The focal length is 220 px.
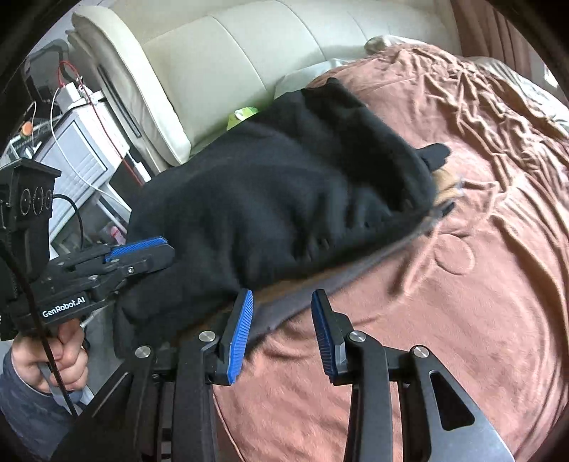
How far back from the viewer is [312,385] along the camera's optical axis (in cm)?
14.7

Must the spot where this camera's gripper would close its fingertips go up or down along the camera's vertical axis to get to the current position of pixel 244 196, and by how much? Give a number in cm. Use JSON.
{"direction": "up", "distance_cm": 7.4}

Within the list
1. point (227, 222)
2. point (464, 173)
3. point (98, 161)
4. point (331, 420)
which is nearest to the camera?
point (331, 420)

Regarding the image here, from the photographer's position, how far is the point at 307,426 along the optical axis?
0.402ft

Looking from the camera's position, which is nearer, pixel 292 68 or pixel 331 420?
pixel 331 420

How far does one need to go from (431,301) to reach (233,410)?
0.631ft

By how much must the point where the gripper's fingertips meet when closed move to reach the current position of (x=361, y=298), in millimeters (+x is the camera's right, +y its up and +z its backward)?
(69, -14, -63)

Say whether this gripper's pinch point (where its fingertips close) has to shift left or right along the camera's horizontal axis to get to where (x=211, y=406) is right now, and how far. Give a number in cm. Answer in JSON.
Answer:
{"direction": "left", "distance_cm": 2.0}

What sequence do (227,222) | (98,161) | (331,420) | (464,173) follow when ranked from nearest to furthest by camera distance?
(331,420)
(227,222)
(464,173)
(98,161)

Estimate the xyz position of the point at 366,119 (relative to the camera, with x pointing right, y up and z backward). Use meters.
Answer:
(0.079, 0.115, -0.181)

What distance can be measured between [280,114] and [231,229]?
173mm

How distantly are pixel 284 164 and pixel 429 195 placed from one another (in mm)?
123

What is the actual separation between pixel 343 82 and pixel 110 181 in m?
0.568

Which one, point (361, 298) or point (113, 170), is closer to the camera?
point (361, 298)

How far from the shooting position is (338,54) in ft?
1.524

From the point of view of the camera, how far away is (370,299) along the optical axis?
190 mm

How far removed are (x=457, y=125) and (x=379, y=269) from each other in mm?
355

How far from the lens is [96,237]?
666mm

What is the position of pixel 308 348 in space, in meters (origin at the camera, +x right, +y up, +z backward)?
(0.021, -0.086, -0.170)

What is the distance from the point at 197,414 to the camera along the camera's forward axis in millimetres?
40

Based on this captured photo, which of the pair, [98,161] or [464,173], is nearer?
[464,173]

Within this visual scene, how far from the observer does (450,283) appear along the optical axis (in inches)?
7.04

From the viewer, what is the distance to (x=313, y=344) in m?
0.172

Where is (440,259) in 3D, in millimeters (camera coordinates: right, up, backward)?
(166, -18, -197)

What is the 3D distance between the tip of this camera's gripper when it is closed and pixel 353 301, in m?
0.090

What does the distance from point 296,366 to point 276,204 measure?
0.419ft

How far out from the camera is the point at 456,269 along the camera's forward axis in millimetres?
186
